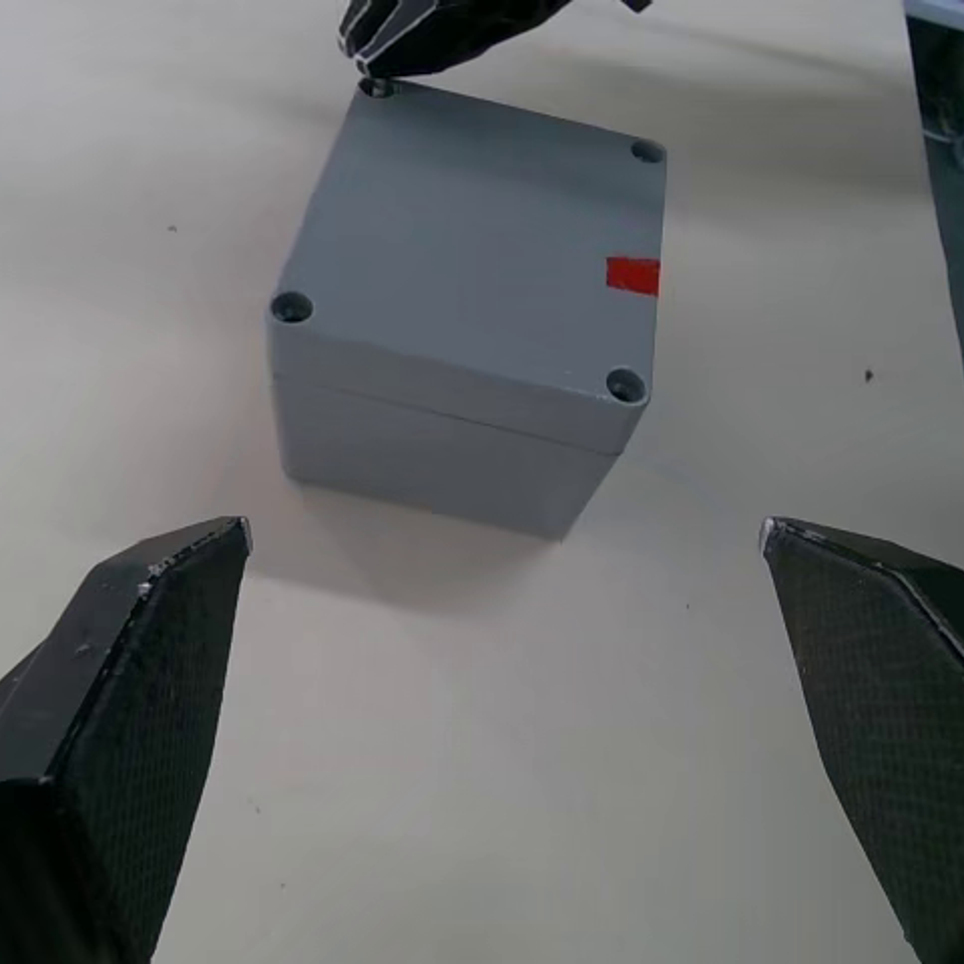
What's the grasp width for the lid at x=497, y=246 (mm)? 71 millimeters.
